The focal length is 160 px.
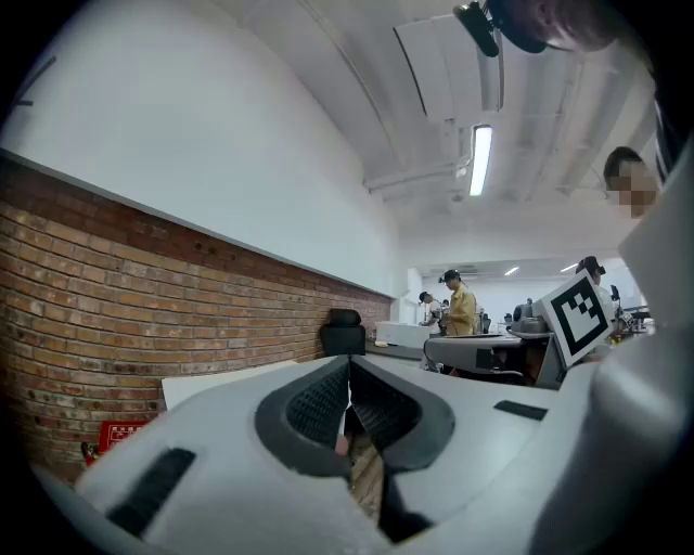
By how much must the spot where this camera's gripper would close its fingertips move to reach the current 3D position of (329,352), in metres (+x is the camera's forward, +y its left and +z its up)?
(1.213, 0.151, -0.579)

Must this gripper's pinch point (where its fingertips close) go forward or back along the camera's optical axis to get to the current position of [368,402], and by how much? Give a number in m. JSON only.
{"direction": "back", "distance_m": 0.025}

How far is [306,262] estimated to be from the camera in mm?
1109

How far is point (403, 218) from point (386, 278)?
68.85 inches

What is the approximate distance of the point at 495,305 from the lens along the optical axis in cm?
432.3

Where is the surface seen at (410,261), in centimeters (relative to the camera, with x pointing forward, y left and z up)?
(359.5, -147.3, 38.8)

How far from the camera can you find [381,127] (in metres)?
1.589

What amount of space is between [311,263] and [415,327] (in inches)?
54.90

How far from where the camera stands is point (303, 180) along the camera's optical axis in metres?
1.077

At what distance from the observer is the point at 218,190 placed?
58.3 centimetres

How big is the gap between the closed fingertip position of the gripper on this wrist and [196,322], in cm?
88.8

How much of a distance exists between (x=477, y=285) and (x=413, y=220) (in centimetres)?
345.5

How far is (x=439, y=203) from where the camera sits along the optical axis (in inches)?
113.14

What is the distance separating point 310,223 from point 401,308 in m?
2.979

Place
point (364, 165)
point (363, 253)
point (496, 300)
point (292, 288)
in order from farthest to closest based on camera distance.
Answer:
point (496, 300) > point (364, 165) > point (363, 253) > point (292, 288)

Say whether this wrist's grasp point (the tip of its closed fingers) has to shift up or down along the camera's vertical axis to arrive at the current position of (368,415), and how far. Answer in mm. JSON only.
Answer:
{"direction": "down", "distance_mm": 31}

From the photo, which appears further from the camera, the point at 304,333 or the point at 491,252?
the point at 491,252

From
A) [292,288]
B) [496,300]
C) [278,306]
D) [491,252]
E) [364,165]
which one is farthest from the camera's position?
[496,300]

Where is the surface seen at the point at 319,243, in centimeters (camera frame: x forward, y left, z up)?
(124.1, 20.5, 27.4)

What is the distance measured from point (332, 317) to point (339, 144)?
6.219 ft

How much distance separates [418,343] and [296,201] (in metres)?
1.844

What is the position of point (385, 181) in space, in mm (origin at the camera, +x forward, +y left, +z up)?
(2024, -541, 1333)

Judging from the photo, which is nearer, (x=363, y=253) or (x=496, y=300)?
(x=363, y=253)

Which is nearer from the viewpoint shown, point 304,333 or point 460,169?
point 304,333

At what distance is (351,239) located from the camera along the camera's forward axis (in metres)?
1.710

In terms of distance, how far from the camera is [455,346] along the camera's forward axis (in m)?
0.124

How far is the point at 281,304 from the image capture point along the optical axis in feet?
3.530
